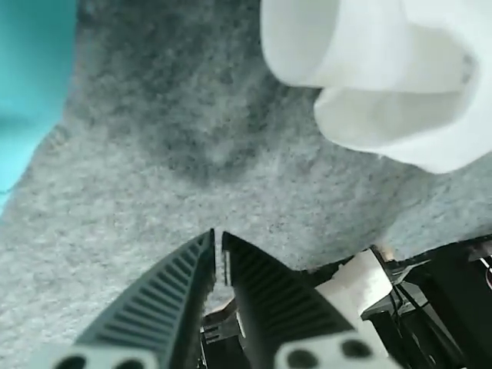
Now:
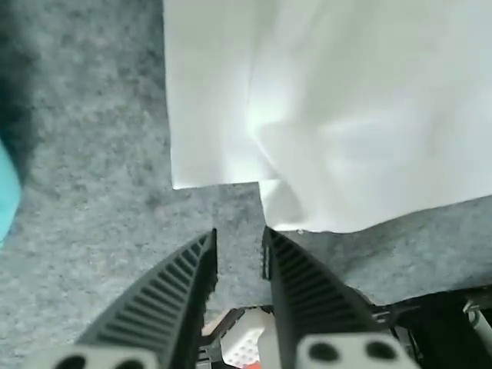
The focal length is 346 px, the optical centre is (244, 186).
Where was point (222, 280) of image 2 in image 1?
[260, 242]
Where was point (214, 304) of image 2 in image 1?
hidden
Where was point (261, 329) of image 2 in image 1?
hidden
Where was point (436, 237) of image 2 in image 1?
[474, 182]
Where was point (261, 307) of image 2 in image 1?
hidden
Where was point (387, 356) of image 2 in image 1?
on the gripper
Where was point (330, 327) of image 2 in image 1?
on the gripper
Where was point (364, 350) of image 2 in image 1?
on the gripper
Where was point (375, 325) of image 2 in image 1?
on the gripper
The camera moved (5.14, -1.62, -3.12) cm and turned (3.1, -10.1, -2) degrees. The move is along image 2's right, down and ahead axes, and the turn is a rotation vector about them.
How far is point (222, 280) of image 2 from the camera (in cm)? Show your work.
Match in image 1: (260, 242)
Lens distortion: small
Without the rotation = (260, 242) rotated by (-3.1, 10.1, 2) degrees = (320, 265)
Disparity in x = 320 - 222 = 98 px
Pixels from centre = 320 - 244 = 76 px
Depth = (focal length * move right - pixels from centre * move ahead) / disparity = (346 * 5.14 - 76 * (-3.12)) / 98 = (1778.44 - (-237.12)) / 98 = 2015.56 / 98 = 20.6 cm
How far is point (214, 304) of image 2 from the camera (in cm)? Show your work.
Match in image 1: hidden, so can't triangulate
Depth by eye ≈ 22.3 cm
